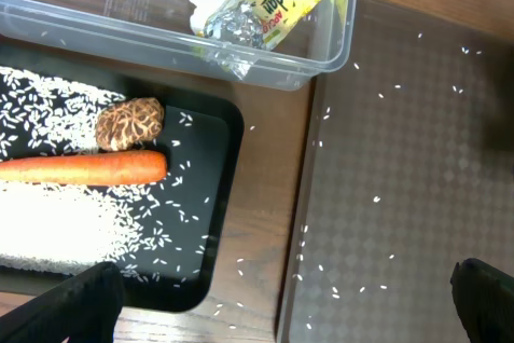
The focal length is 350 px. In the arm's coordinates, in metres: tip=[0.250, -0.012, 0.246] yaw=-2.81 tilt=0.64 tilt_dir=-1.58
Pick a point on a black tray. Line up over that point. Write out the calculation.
Black tray: pixel (212, 231)
Going straight down, the gripper lands at: (224, 224)
Error right in the image ≈ -0.010 m
Error up in the image ≈ -0.006 m
Image right, in the arm's axes = (cos(yaw), sin(yaw)) = (cos(-2.81), sin(-2.81)) = (-0.946, -0.326)
Image up, in the arm's axes = (-sin(yaw), cos(yaw)) = (0.326, -0.946)
Move = error right · image right + error up · image up = -0.010 · (-0.946, -0.326) + (-0.006) · (0.326, -0.946) = (0.008, 0.009) m
New position = tip + move = (0.250, -0.012) + (0.008, 0.009) = (0.258, -0.003) m
Length of the move = √(0.008² + 0.009²) = 0.012 m
Lined up already (within 0.02 m)? 0.012 < 0.02, so yes
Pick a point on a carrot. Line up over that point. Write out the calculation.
Carrot: pixel (83, 168)
Going straight down, the gripper lands at: (224, 224)
Error right in the image ≈ -0.120 m
Error up in the image ≈ 0.047 m
Image right, in the arm's axes = (cos(yaw), sin(yaw)) = (cos(-2.81), sin(-2.81)) = (-0.946, -0.326)
Image up, in the arm's axes = (-sin(yaw), cos(yaw)) = (0.326, -0.946)
Move = error right · image right + error up · image up = -0.120 · (-0.946, -0.326) + 0.047 · (0.326, -0.946) = (0.129, -0.005) m
New position = tip + move = (0.250, -0.012) + (0.129, -0.005) = (0.379, -0.017) m
Length of the move = √(0.129² + (-0.005)²) = 0.129 m
Lined up already (within 0.02 m)? 0.129 ≥ 0.02, so no
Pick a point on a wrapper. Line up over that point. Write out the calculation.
Wrapper: pixel (224, 14)
Going straight down, the gripper lands at: (224, 224)
Error right in the image ≈ -0.009 m
Error up in the image ≈ 0.188 m
Image right, in the arm's axes = (cos(yaw), sin(yaw)) = (cos(-2.81), sin(-2.81)) = (-0.946, -0.326)
Image up, in the arm's axes = (-sin(yaw), cos(yaw)) = (0.326, -0.946)
Move = error right · image right + error up · image up = -0.009 · (-0.946, -0.326) + 0.188 · (0.326, -0.946) = (0.070, -0.175) m
New position = tip + move = (0.250, -0.012) + (0.070, -0.175) = (0.320, -0.187) m
Length of the move = √(0.070² + (-0.175)²) = 0.188 m
Lined up already (within 0.02 m)? 0.188 ≥ 0.02, so no
